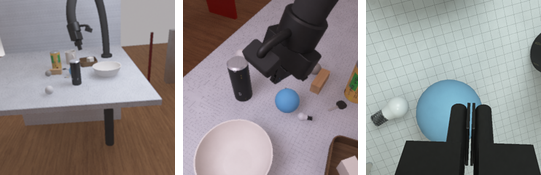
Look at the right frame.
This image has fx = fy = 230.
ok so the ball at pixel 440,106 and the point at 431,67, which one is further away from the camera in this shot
the point at 431,67

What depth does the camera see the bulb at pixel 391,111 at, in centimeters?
24.1 cm

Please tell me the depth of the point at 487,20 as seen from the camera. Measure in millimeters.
245 mm

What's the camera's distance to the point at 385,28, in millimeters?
236 mm

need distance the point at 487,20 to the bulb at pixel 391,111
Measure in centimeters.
13.7 cm

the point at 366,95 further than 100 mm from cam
yep

